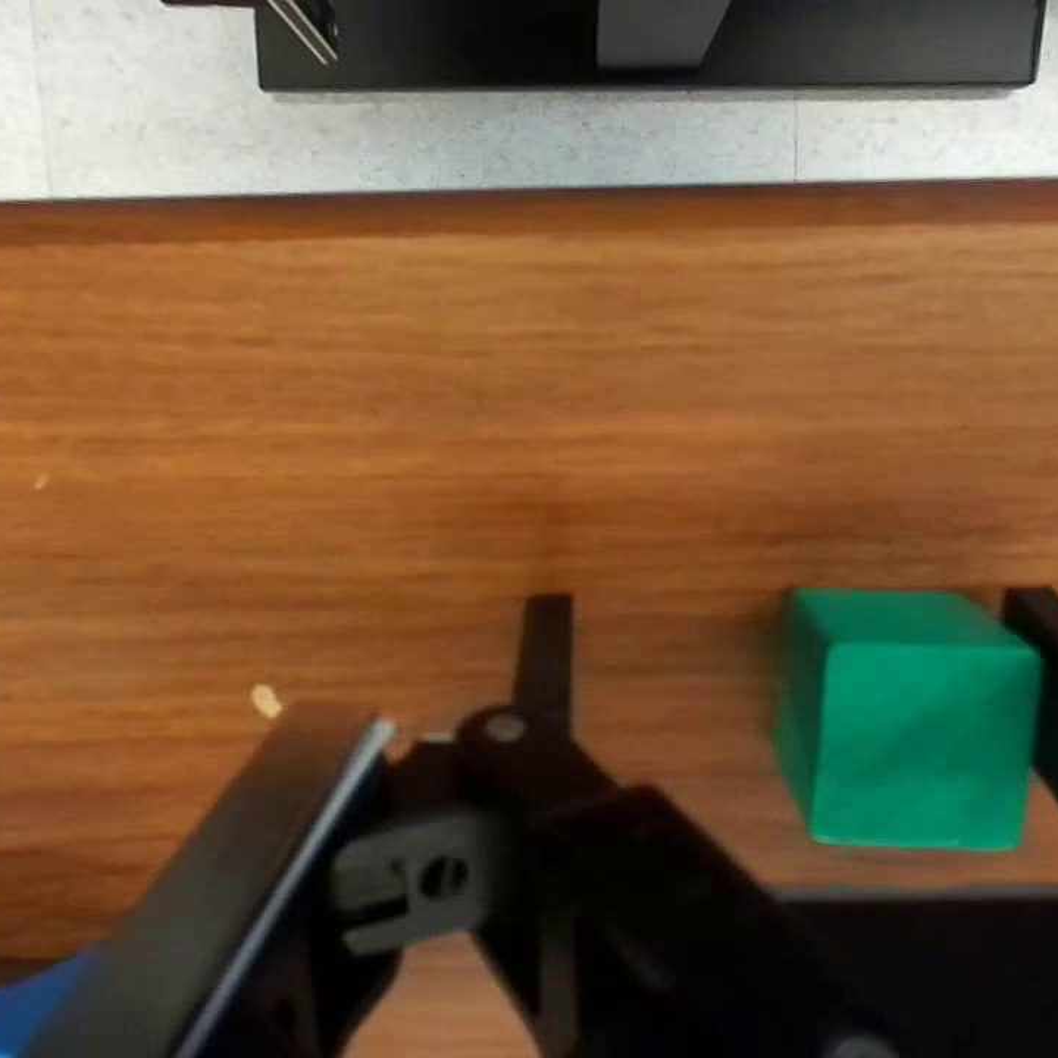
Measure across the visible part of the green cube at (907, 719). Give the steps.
Actual size ≈ 3.8 cm
Opposite edges: (777, 712), (1035, 727)
Size in the image = √((1035 - 777)² + (727 - 712)²) = 258 px
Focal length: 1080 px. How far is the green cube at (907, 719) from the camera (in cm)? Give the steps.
Distance from the camera = focal length × actual size / size in the image = 1080 × 3.8 / 258 = 15.9 cm
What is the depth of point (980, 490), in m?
0.17
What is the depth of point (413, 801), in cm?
11.6
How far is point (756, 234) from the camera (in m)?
0.17
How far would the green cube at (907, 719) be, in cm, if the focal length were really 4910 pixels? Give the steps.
Distance from the camera = focal length × actual size / size in the image = 4910 × 3.8 / 258 = 72.3 cm
